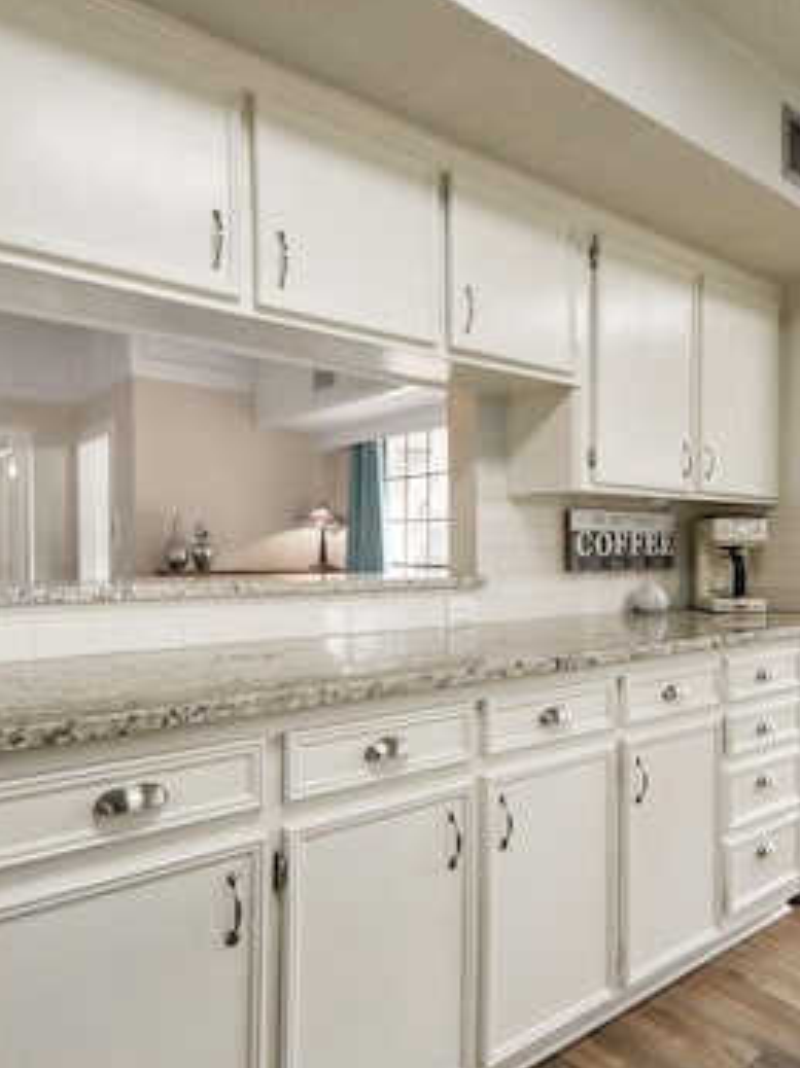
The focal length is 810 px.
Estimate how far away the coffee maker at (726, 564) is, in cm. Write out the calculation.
Endpoints: (731, 516), (731, 613)
Real span ≈ 37.7 cm
Apparent span = 613 - 516 = 97 px
Distance from the camera = focal length * real span / apparent span = 810 * 37.7 / 97 = 314.8 cm
